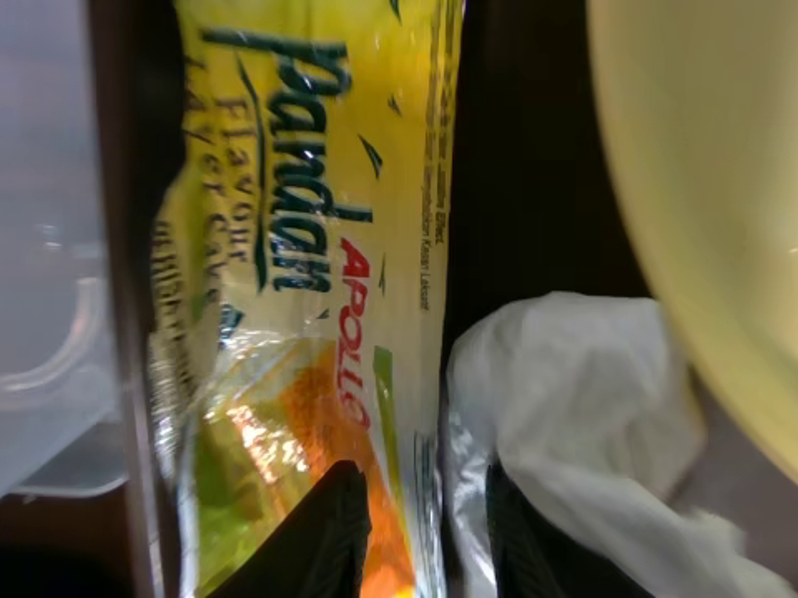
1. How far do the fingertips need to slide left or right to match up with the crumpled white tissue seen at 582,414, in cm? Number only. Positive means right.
2.8
